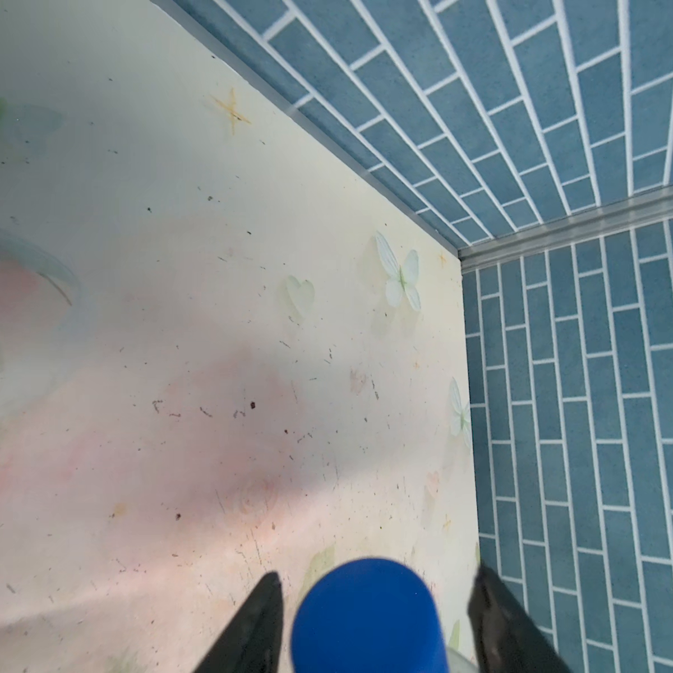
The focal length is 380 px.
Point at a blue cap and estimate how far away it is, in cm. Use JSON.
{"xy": [365, 625], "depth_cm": 7.3}
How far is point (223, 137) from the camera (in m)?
0.281
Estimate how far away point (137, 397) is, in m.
0.214
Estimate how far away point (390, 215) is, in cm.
47.1
